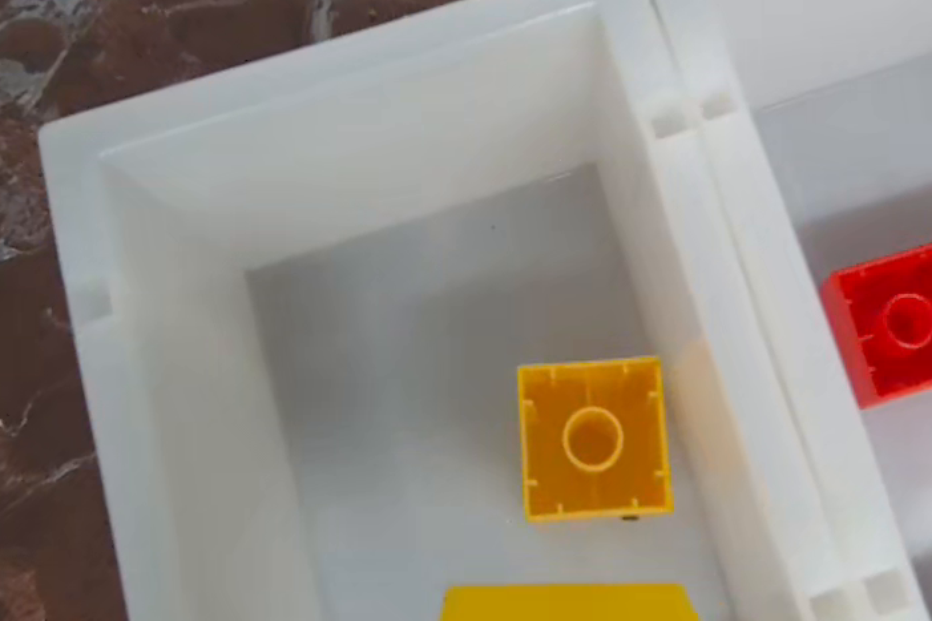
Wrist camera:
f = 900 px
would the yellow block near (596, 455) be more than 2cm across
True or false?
True.

